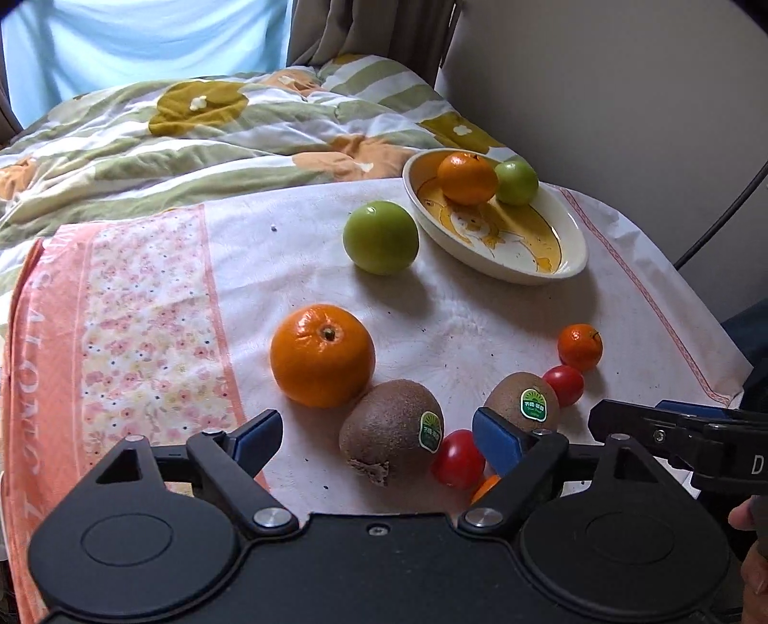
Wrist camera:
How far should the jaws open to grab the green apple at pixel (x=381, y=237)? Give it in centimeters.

about 5.6cm

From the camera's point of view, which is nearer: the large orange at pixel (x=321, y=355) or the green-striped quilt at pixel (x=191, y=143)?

the large orange

